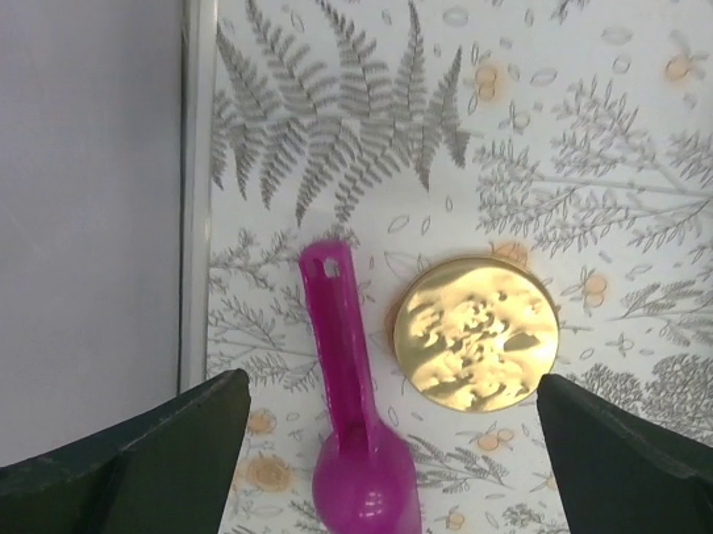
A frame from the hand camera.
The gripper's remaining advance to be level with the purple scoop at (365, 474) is 0.030 metres.
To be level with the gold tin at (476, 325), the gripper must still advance 0.079 metres.
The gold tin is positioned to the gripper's right.
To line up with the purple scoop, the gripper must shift left.
